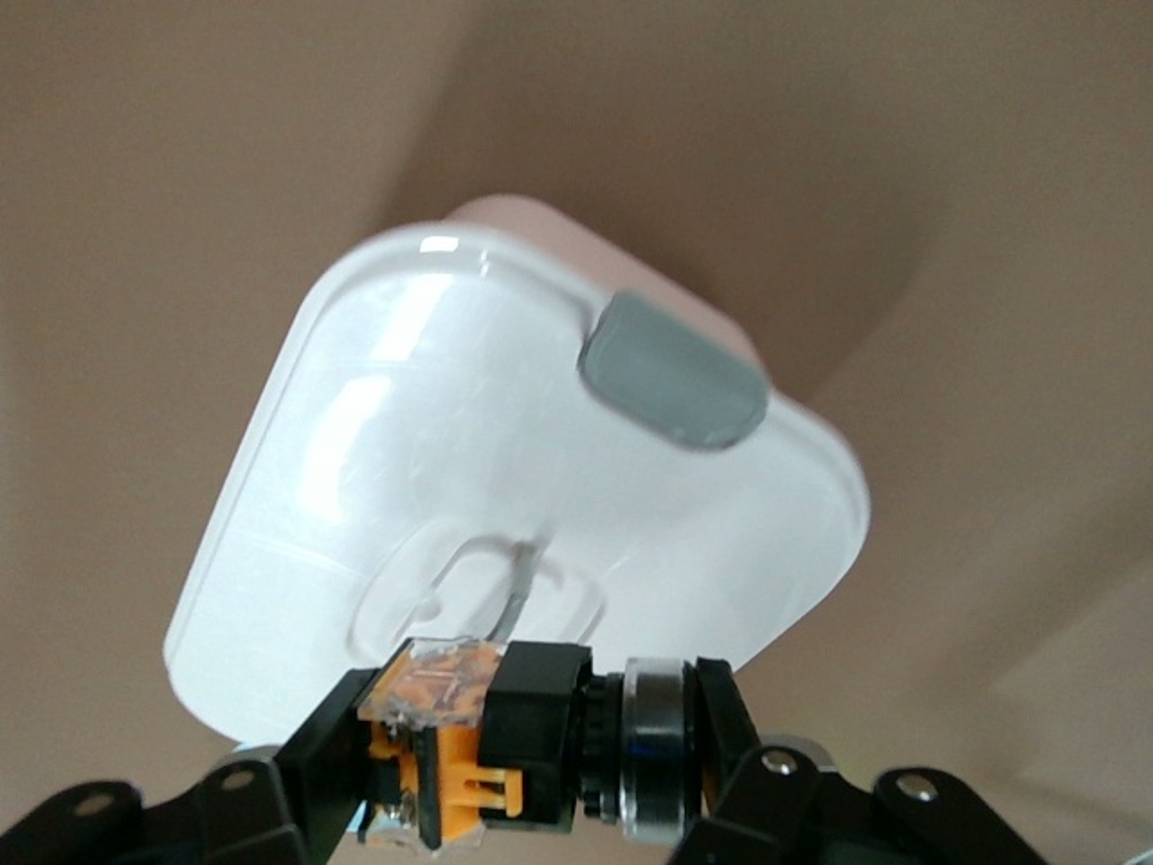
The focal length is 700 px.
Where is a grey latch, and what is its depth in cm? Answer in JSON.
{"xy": [672, 372], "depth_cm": 23.5}
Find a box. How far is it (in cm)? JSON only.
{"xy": [507, 489], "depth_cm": 27.2}
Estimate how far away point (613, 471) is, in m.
0.263
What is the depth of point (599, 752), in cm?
12.6
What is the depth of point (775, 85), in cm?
32.1
